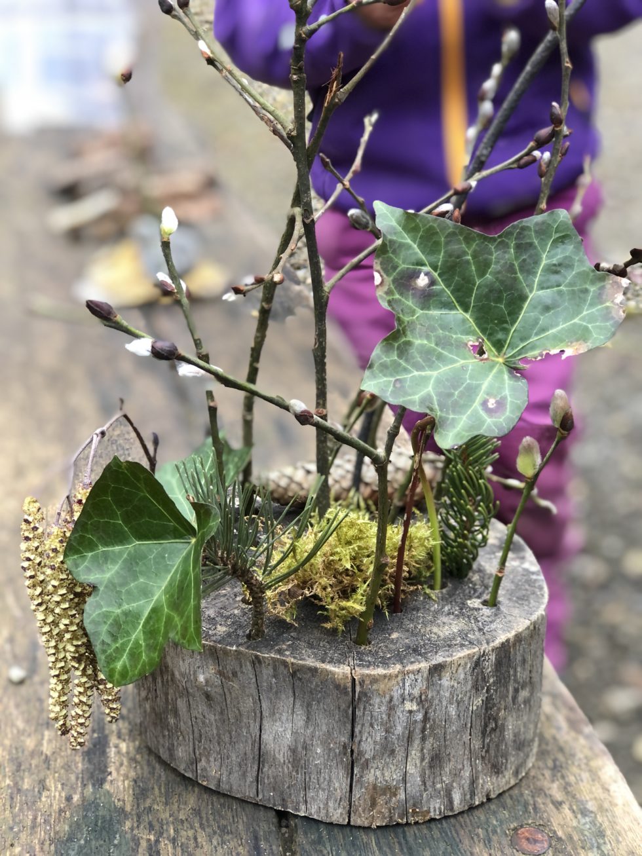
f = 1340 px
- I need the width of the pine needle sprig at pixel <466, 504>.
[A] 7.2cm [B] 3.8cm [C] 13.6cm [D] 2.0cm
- D
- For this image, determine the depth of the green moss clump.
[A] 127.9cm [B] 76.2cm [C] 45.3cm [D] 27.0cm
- C
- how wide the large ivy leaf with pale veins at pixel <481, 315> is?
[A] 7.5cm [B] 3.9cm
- A
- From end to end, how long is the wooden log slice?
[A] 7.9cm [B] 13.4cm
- B
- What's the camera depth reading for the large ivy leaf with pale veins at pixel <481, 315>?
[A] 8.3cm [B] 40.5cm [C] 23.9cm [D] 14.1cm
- B
